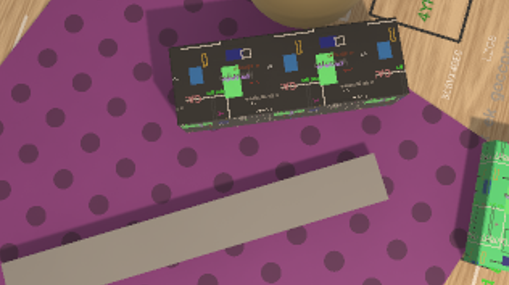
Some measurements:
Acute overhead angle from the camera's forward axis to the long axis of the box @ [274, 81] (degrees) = 87
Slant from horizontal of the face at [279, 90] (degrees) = 0
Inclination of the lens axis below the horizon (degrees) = 85
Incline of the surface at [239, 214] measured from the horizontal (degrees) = 0
